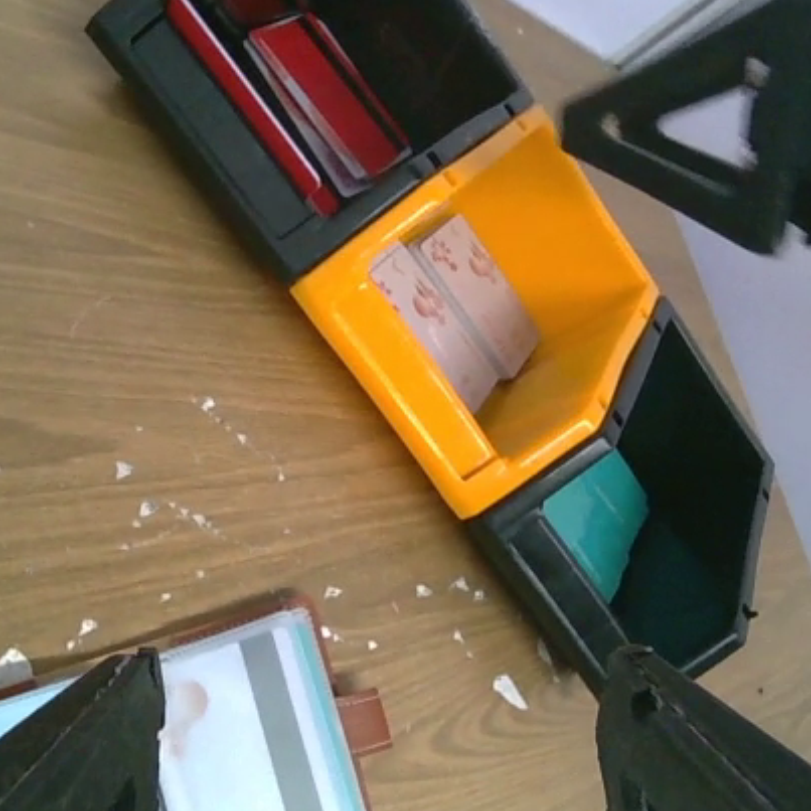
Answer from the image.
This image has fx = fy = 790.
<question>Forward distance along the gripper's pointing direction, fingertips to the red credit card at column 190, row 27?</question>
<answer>24.9cm</answer>
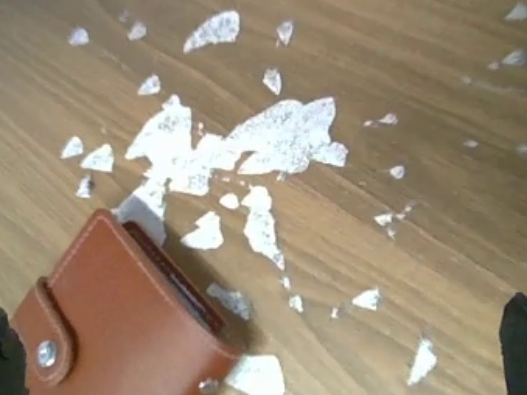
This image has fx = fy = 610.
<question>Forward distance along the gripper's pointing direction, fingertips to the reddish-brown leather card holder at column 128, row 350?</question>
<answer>8.5cm</answer>
